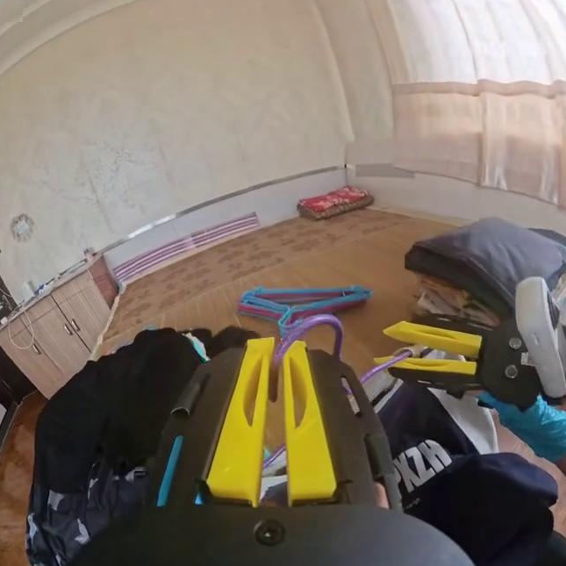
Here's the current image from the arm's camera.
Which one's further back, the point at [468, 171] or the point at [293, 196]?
The point at [293, 196]
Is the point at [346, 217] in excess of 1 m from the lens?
Yes
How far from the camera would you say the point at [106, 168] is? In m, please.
1.59 m
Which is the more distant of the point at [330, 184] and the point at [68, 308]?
The point at [330, 184]
